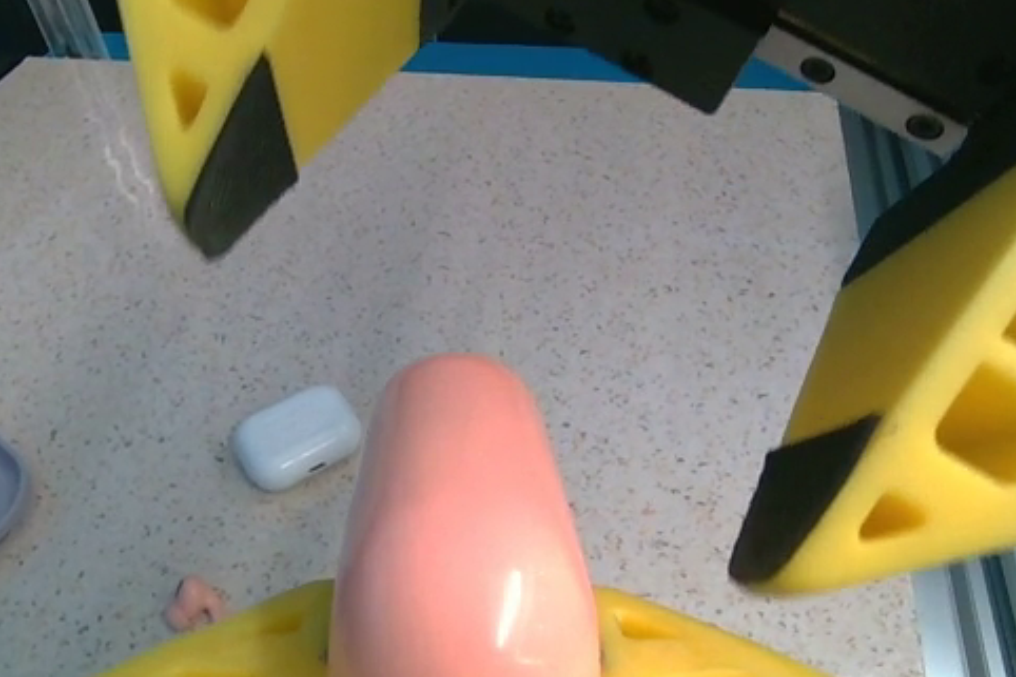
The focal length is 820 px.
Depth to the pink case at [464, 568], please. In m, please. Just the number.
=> 0.059
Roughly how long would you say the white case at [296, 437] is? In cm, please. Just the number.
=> 6.0
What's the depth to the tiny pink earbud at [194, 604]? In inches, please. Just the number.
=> 13.7
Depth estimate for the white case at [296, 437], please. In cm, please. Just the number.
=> 39.3
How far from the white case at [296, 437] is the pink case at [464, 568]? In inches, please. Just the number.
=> 13.5
